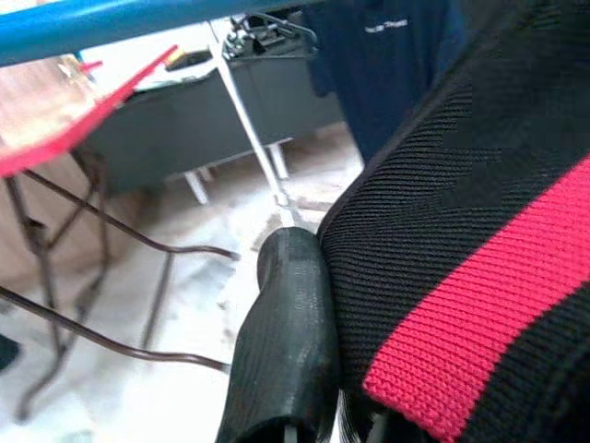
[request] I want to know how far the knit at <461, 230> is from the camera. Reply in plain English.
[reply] Relative to the camera, the knit at <461, 230> sits at a depth of 6.4 cm.
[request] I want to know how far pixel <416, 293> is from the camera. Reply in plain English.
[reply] Relative to the camera, pixel <416, 293> sits at a depth of 6.1 cm.
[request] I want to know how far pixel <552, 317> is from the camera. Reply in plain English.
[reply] Relative to the camera, pixel <552, 317> sits at a depth of 6.4 cm.
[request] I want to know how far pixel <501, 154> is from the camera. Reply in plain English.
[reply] Relative to the camera, pixel <501, 154> sits at a depth of 6.9 cm.
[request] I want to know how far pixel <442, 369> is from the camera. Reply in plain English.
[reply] Relative to the camera, pixel <442, 369> sits at a depth of 6.0 cm.
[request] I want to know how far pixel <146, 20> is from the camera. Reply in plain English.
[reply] Relative to the camera, pixel <146, 20> sits at a depth of 7.7 cm.
